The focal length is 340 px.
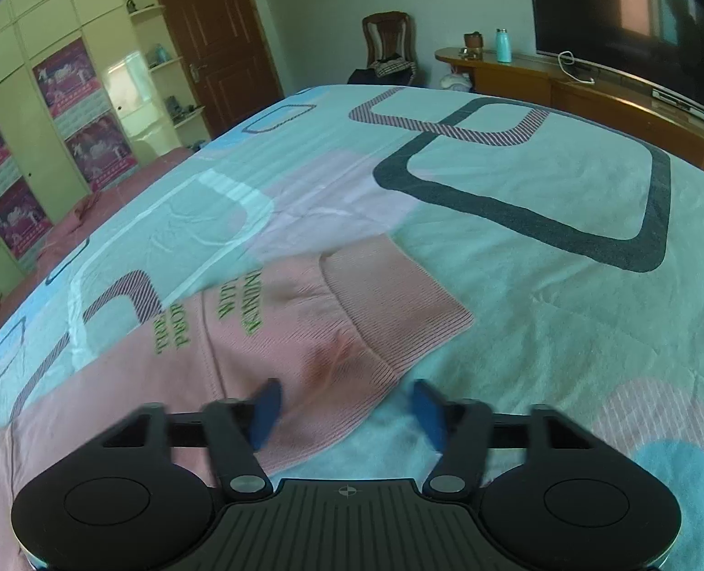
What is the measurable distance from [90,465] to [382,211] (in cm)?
24.1

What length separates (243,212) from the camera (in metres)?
0.313

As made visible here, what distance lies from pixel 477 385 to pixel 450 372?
0.048 ft

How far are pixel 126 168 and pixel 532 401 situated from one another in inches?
99.50

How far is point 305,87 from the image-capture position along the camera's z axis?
277.0cm

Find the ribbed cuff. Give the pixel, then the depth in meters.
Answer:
(393,308), 0.189 meters

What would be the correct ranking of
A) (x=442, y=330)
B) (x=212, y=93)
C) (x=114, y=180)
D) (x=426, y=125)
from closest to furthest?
(x=442, y=330) < (x=426, y=125) < (x=114, y=180) < (x=212, y=93)

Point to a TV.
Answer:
[622,30]

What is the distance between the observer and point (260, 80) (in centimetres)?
269.2

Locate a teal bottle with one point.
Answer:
(503, 45)

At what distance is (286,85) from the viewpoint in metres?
2.862

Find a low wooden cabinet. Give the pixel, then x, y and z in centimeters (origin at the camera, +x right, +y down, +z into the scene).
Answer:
[552,81], at (77.0, -80.0, 96.4)

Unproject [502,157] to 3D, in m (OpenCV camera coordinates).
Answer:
(0.134, -0.117, 0.269)

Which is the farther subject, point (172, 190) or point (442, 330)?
point (172, 190)

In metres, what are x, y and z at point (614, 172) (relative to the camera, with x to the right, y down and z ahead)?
(0.228, -0.102, 0.218)

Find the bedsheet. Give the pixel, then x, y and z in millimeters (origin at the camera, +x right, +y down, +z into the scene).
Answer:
(530, 285), at (102, -1, 176)

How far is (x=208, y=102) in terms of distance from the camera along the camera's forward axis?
2.452 m

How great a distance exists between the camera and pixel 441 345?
0.167 metres

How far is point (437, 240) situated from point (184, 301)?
7.50 inches

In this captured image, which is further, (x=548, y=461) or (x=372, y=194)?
(x=372, y=194)

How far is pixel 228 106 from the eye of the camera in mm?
2602

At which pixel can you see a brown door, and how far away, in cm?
(221, 49), 228.2 cm

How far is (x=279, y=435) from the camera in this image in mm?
151
